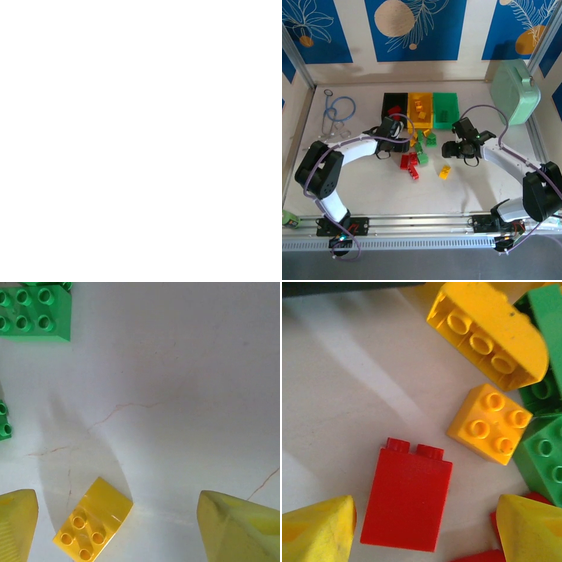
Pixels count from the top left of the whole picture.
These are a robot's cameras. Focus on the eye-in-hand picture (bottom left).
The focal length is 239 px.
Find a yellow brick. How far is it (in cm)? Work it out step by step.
Location: (93, 519)
Endpoints: (74, 509), (112, 537)
Span in the image = sqrt((112 - 74)^2 + (537 - 509)^2) = 47 px
Physical span ≈ 3.1 cm
Depth = focal length * physical span / span in the image = 239 * 3.1 / 47 = 15.8 cm
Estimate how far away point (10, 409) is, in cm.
18.7
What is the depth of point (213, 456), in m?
0.154
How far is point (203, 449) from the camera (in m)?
0.155
